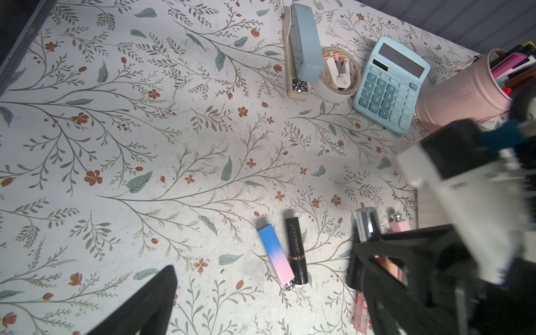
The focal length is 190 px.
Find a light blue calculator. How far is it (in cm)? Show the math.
Location: (395, 69)
Edges: (377, 123), (404, 46)
Span in pixels = √((404 − 377)² + (123 − 46)²) = 82 px
True span ≈ 15.4 cm
Depth = focal length × true span / span in pixels = 190 × 15.4 / 82 = 35.7 cm
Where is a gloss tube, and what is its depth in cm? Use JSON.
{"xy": [276, 255], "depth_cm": 23.7}
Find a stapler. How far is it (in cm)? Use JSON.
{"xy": [304, 60], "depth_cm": 26.4}
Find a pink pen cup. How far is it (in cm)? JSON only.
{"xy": [469, 95], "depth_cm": 30.3}
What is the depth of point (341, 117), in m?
0.335
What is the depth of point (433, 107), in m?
0.355
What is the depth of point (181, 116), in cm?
26.9
